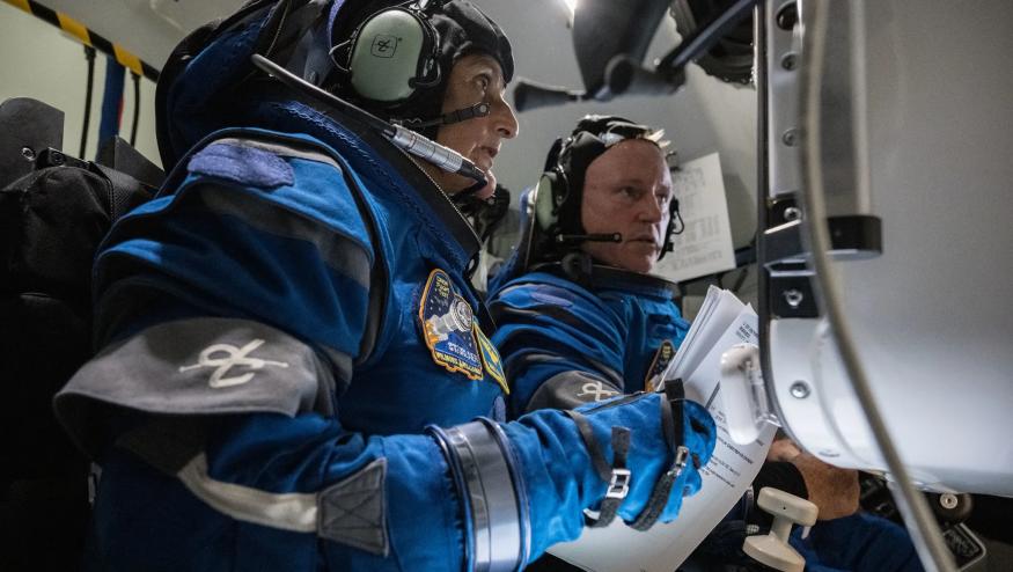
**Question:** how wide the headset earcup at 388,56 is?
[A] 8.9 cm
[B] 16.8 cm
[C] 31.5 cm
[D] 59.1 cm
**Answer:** A

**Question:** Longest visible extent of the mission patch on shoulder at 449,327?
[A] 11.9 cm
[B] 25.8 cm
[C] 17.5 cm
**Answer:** A

